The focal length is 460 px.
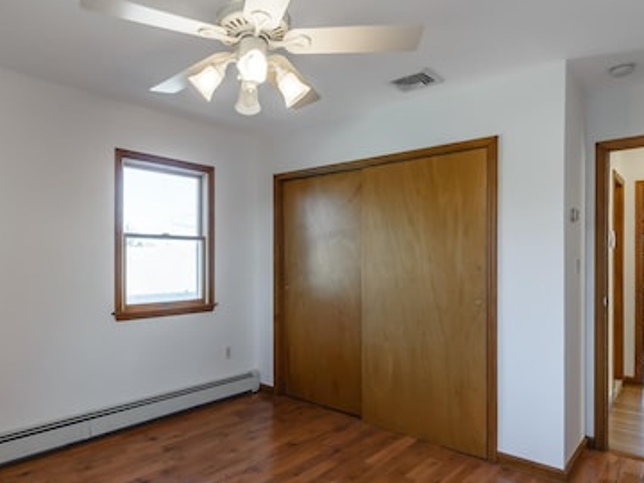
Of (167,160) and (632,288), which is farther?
(632,288)

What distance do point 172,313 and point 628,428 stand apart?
364cm

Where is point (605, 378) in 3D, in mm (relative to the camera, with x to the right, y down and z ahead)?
(1903, 948, 3463)

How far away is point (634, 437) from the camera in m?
3.67

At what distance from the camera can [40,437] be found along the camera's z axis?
2770 mm

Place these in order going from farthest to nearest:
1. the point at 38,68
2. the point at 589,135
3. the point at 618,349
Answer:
the point at 618,349, the point at 589,135, the point at 38,68

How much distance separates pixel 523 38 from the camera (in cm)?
265

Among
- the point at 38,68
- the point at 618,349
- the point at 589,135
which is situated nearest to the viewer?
the point at 38,68

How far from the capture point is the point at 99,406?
314 cm

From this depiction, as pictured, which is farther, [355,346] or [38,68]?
[355,346]

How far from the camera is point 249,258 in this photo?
14.8ft

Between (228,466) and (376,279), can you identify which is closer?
(228,466)

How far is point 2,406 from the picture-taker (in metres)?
2.63

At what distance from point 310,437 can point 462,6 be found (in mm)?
2840

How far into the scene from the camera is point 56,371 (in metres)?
2.90

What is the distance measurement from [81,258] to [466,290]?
2692 millimetres

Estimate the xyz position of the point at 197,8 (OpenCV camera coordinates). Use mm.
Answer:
(-591, -1077, 2107)

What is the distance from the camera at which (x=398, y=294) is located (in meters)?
3.59

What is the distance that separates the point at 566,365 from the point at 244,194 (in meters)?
2.92

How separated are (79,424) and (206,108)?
2532 millimetres

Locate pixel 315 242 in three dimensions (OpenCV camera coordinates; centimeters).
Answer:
(-10, 1, 422)

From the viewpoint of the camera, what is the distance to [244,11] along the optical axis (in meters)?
1.63

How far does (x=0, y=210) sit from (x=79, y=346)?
1.06 m
